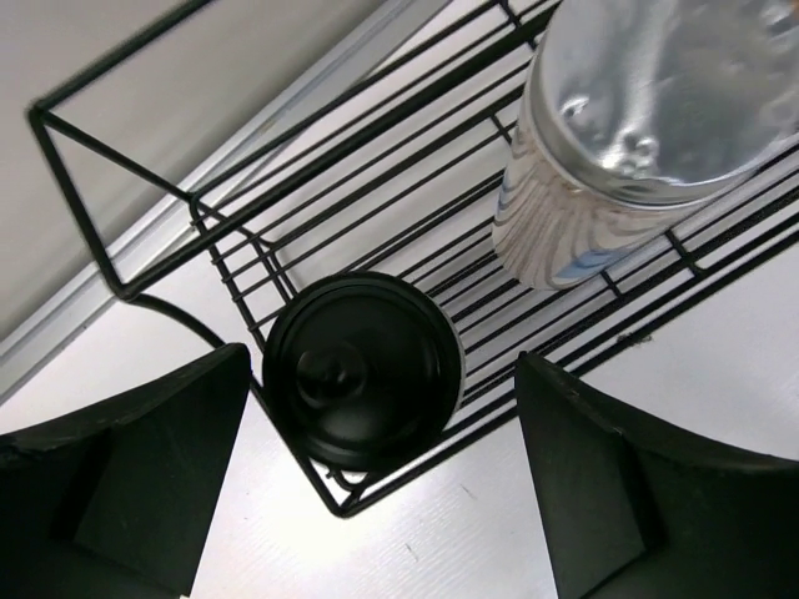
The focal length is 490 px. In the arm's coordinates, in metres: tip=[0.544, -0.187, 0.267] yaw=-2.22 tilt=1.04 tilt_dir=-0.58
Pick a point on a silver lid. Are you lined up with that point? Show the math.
Silver lid: pixel (662, 99)
Where the gripper would land if it went straight down: (379, 358)
Error right in the picture: about 0.068 m
Error up in the picture: about 0.053 m
Picture right, in the arm's axes = (cos(yaw), sin(yaw)) = (cos(-2.22), sin(-2.22)) = (-0.605, -0.797)
Picture up, in the arm's axes = (-sin(yaw), cos(yaw)) = (0.797, -0.605)
Move = error right * picture right + error up * picture up = 0.068 * (-0.605, -0.797) + 0.053 * (0.797, -0.605) = (0.001, -0.086) m
Goal = tip + move = (0.544, -0.187) + (0.001, -0.086) = (0.545, -0.273) m
Distance to move = sqrt(0.001^2 + (-0.086)^2) = 0.086 m
Lined up (within 0.02 m)? 0.086 >= 0.02, so no
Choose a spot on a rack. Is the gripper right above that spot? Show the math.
Rack: pixel (390, 192)
Where the gripper would land if it went straight down: (379, 358)
Error right in the picture: about -0.033 m, ignoring height (the point only appears right of the landing spot because of the viewpoint)
Error up in the picture: about 0.148 m
Picture right, in the arm's axes = (cos(yaw), sin(yaw)) = (cos(-2.22), sin(-2.22)) = (-0.605, -0.797)
Picture up, in the arm's axes = (-sin(yaw), cos(yaw)) = (0.797, -0.605)
Move = error right * picture right + error up * picture up = -0.033 * (-0.605, -0.797) + 0.148 * (0.797, -0.605) = (0.138, -0.063) m
Goal = tip + move = (0.544, -0.187) + (0.138, -0.063) = (0.682, -0.250) m
Distance to move = sqrt(0.138^2 + (-0.063)^2) = 0.152 m
Lined up (within 0.02 m)? 0.152 >= 0.02, so no
